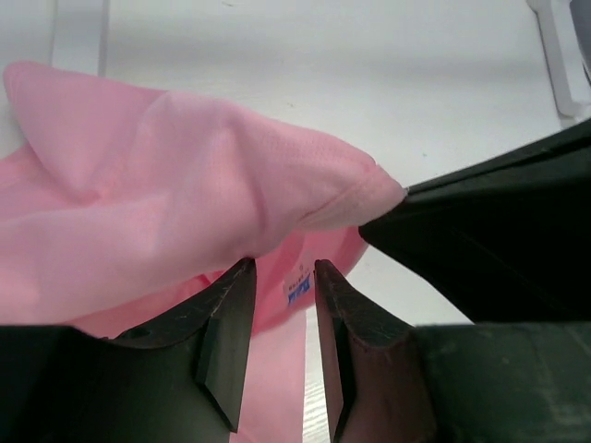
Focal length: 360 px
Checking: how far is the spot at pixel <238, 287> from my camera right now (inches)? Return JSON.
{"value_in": 4.5}
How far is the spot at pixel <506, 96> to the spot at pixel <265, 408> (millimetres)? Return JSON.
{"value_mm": 416}
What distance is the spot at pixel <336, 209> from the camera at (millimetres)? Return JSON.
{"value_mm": 113}
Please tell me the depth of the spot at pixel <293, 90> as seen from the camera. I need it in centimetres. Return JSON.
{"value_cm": 32.2}
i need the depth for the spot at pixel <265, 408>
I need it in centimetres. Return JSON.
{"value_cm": 24.6}
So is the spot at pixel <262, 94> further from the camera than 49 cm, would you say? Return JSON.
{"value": false}
